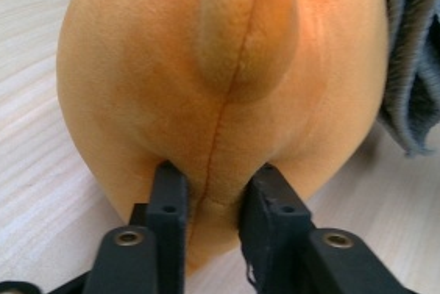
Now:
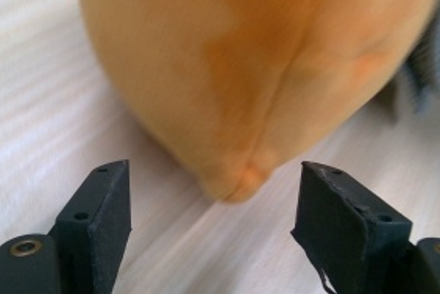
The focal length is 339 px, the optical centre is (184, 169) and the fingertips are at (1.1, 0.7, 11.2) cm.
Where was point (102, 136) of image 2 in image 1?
[95, 208]
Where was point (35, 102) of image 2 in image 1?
[35, 180]
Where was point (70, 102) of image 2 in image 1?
[67, 177]
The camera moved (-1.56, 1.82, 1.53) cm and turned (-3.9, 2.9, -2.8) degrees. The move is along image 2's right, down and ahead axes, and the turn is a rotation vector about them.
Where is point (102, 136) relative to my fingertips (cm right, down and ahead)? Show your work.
In image 1: (95, 208)
Lens distortion: small
Without the rotation = (95, 208) rotated by (3.9, -2.9, 2.8) degrees = (76, 180)
Shift in y = 180 - 136 = 44 px
Pixels from centre = 180 - 169 = 11 px
Depth = (focal length * move down - pixels from centre * move ahead) / shift = (339 * 1.82 - 11 * 1.53) / 44 = (616.98 - 16.83) / 44 = 600.15 / 44 = 13.6 cm
Right of the camera = (x - centre x) * depth / focal length = (102 - 184) * 13.6 / 339 = -3.3 cm
Down from the camera = (y - centre y) * depth / focal length = (136 - 169) * 13.6 / 339 = -1.3 cm
From the fingertips = (right, down, depth) - fingertips = (-3.3, -1.3, 13.6) - (1.1, 0.7, 11.2) = (-4.4, -2.0, 2.4) cm
Would closing now pinch that exact spot? no
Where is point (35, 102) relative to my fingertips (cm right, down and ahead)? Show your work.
In image 1: (35, 180)
Lens distortion: small
Without the rotation = (35, 180) rotated by (3.9, -2.9, 2.8) degrees = (14, 149)
Shift in y = 149 - 102 = 47 px
Pixels from centre = 149 - 169 = -20 px
Depth = (focal length * move down - pixels from centre * move ahead) / shift = (339 * 1.82 - (-20) * 1.53) / 47 = (616.98 - (-30.6)) / 47 = 647.58 / 47 = 13.8 cm
Right of the camera = (x - centre x) * depth / focal length = (35 - 184) * 13.8 / 339 = -6.1 cm
Down from the camera = (y - centre y) * depth / focal length = (102 - 169) * 13.8 / 339 = -2.7 cm
From the fingertips = (right, down, depth) - fingertips = (-6.1, -2.7, 13.8) - (1.1, 0.7, 11.2) = (-7.2, -3.4, 2.6) cm
Would closing now pinch that exact spot? no
